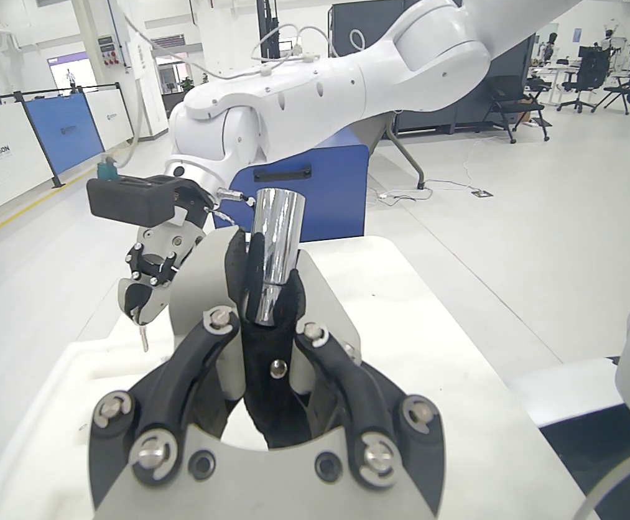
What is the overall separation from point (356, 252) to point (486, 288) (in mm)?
1178

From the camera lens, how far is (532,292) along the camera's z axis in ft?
5.150

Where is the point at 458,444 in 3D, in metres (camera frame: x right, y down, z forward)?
(0.158, 0.204, 0.347)

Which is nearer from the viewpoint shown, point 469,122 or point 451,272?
point 451,272

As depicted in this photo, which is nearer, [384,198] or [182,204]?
[182,204]

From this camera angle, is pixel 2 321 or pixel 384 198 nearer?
pixel 2 321

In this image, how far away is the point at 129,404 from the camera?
67mm

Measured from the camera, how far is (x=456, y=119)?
14.017 feet

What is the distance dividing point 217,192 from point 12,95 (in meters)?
4.752

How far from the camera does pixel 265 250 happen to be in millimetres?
113

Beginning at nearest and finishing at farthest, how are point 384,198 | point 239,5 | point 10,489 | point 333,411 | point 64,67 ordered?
point 333,411
point 10,489
point 384,198
point 64,67
point 239,5

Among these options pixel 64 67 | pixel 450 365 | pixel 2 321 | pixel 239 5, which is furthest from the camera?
pixel 239 5

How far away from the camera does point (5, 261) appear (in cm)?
189.2

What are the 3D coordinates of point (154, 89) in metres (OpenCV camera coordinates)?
(-2.941, -3.174, 5.010)

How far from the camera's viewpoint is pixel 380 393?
0.275 ft

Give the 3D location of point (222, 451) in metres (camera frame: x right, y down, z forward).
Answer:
(-0.019, 0.040, 0.060)

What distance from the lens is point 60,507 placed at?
242 millimetres

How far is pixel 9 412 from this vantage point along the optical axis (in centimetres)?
94.8

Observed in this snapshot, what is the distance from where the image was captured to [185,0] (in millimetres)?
5417

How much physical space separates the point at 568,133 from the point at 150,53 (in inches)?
258.46

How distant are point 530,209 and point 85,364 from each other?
109.35 inches

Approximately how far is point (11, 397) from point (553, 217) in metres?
3.265

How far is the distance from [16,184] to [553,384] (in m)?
4.665
